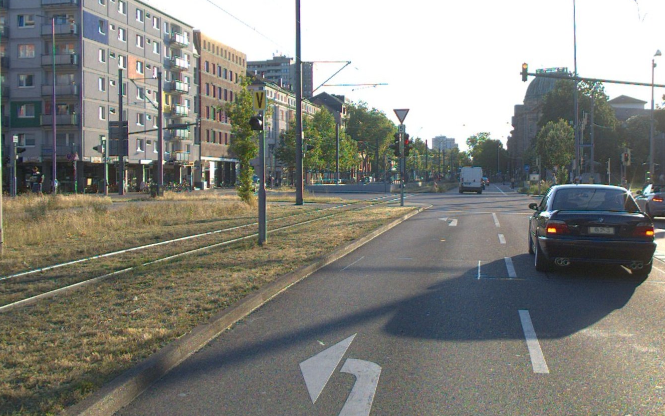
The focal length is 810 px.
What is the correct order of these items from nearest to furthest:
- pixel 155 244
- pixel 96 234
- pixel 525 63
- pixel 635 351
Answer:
pixel 635 351 < pixel 155 244 < pixel 96 234 < pixel 525 63

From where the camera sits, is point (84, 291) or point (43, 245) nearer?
point (84, 291)

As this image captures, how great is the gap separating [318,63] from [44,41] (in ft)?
159

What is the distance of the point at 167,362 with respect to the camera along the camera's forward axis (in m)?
6.30

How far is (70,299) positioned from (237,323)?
110 inches

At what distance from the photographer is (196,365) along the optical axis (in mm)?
6578

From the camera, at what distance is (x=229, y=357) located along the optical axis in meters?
6.79

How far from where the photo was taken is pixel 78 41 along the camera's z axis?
263 ft

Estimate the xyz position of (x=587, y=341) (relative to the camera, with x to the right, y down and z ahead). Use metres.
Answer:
(2.44, 1.21, 7.65)

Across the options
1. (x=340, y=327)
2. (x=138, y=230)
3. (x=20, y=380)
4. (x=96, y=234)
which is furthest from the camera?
(x=138, y=230)

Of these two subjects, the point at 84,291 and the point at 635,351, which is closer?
the point at 635,351

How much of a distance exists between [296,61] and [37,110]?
159ft

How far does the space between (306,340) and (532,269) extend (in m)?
6.81

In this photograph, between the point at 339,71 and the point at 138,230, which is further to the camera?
the point at 339,71

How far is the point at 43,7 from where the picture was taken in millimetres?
79869

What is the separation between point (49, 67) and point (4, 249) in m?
69.7

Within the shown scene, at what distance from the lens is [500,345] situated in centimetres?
743

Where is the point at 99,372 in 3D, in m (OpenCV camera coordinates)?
(-1.68, 1.13, 5.95)

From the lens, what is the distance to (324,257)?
44.7ft

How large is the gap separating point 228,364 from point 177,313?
1994mm

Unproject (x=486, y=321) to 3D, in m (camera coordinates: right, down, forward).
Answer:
(1.65, 1.16, 8.62)

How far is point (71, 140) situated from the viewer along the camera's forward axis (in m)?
81.2

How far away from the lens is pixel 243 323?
8.34 m
